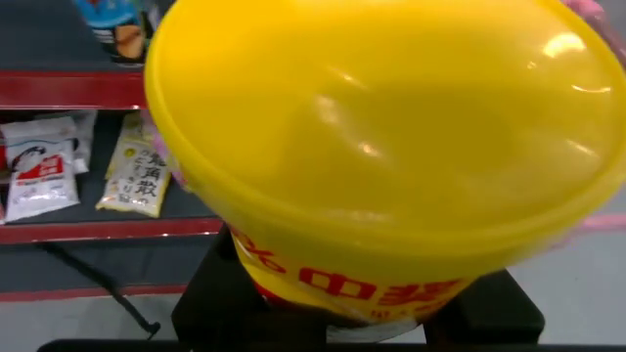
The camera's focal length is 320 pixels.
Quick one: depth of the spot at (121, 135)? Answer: 0.759 meters
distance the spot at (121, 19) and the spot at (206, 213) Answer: 0.478 meters
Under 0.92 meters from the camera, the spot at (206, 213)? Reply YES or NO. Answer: YES
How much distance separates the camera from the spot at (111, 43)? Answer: 0.301 meters
